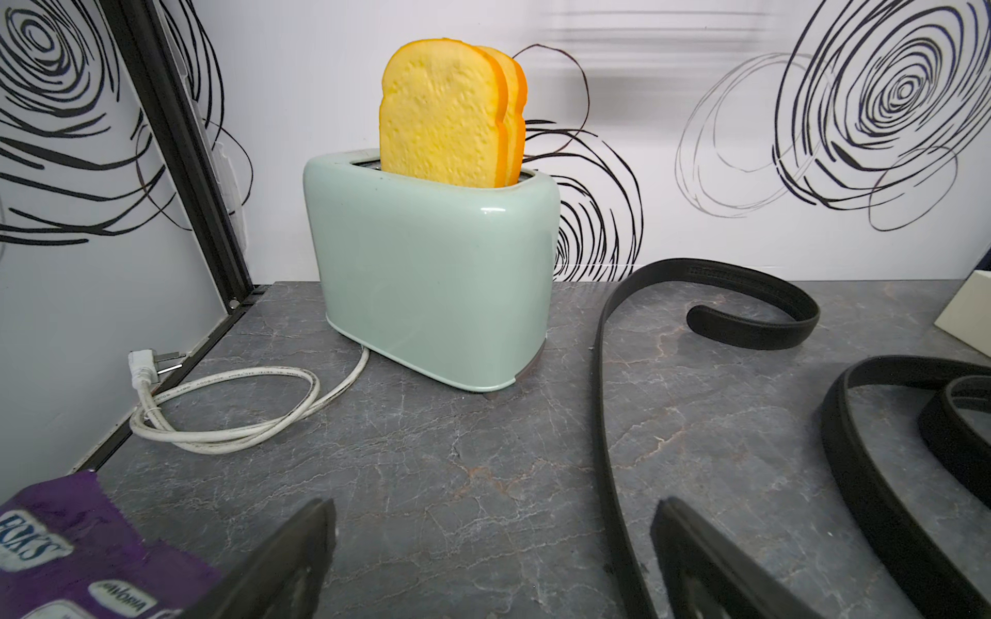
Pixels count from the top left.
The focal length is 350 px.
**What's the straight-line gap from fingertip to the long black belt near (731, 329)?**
~14.9 inches

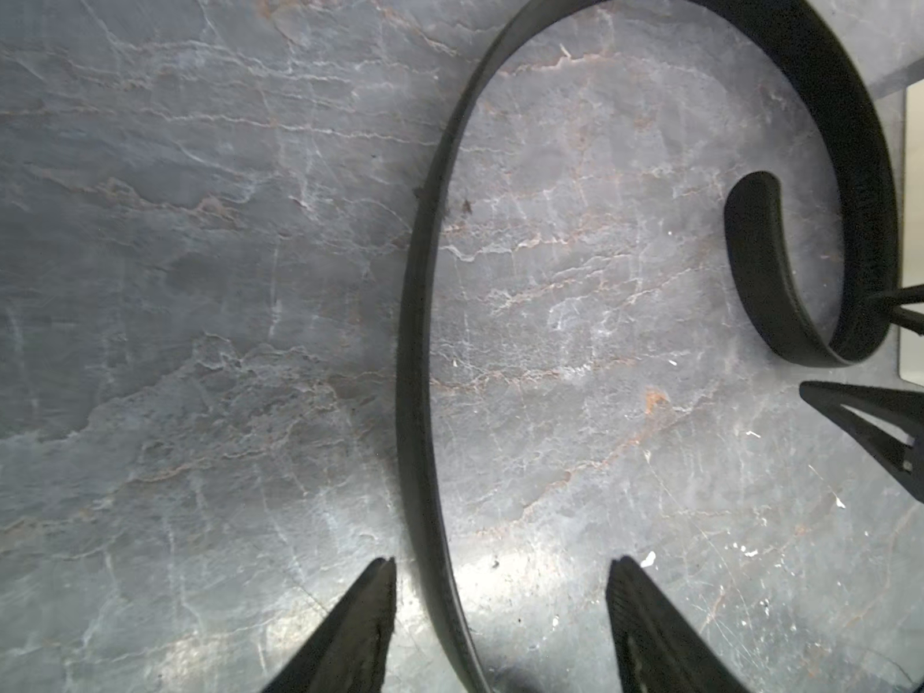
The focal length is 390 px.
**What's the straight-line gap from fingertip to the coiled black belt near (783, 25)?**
~14.6 inches

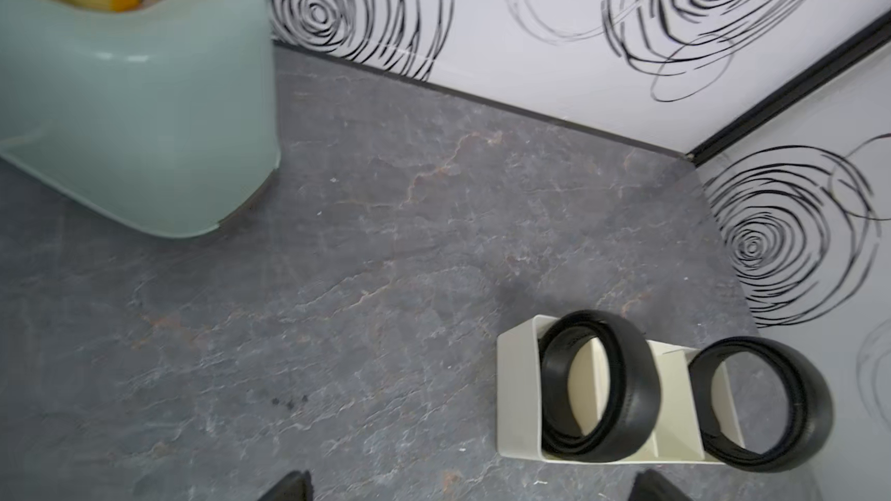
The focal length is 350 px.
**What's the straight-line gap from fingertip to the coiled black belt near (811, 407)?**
~14.9 inches

